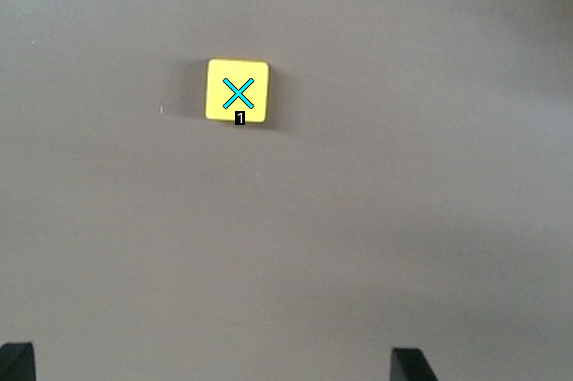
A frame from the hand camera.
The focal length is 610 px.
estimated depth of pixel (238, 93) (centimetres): 51
